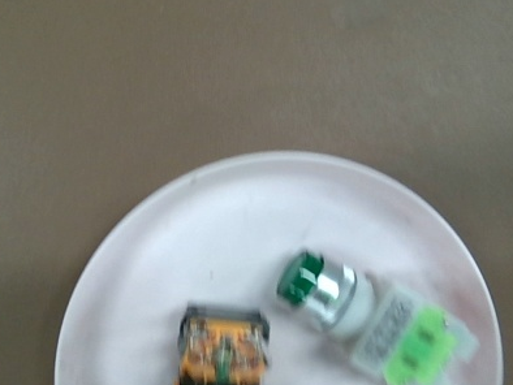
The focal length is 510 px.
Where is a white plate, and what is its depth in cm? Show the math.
Location: (214, 236)
Endpoints: (59, 340), (499, 340)
Size in the image = 499 - 59 = 440 px
True size ≈ 18.1 cm
Distance from the camera = focal length * true size / size in the image = 510 * 18.1 / 440 = 21.0 cm
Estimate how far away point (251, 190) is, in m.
0.213
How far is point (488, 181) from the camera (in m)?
0.224
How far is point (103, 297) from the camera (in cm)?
20.9
